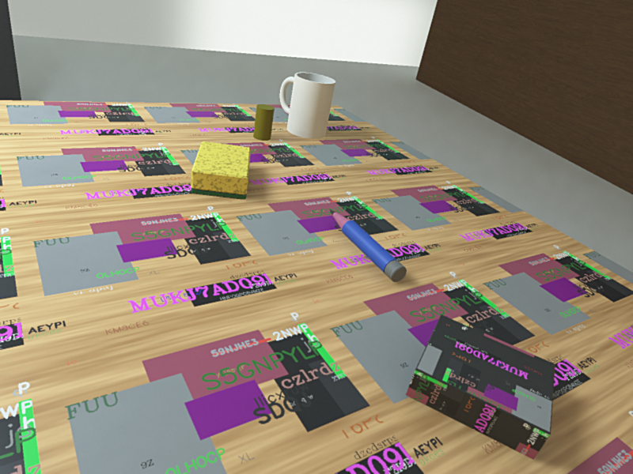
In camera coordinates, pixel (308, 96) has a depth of 750 mm.
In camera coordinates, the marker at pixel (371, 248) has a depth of 474 mm.
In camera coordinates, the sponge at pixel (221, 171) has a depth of 536 mm.
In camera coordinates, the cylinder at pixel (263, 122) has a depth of 721 mm.
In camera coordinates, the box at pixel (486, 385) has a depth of 316 mm.
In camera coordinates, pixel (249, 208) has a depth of 534 mm.
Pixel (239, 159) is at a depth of 576 mm.
